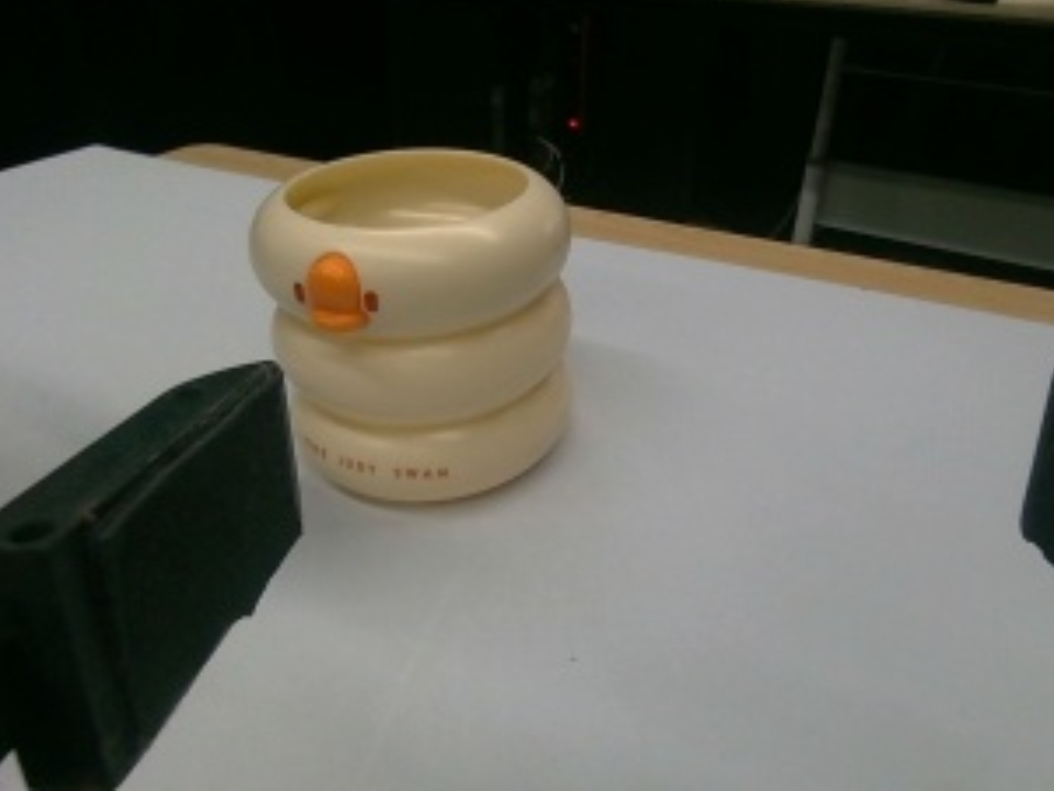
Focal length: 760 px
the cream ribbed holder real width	9cm
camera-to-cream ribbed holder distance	21cm
